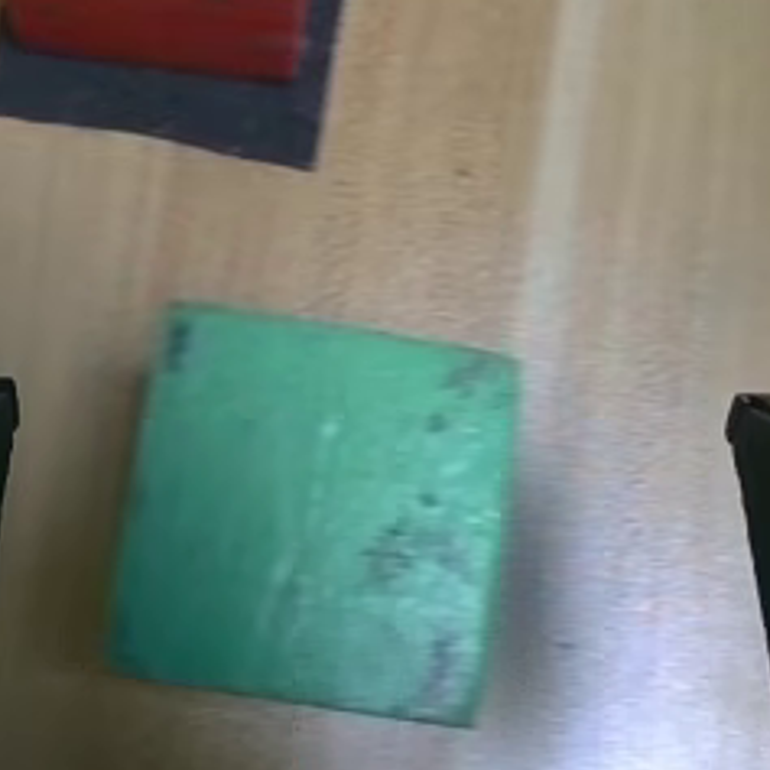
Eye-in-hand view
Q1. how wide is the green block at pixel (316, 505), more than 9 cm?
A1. No.

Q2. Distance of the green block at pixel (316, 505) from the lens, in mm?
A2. 137 mm.

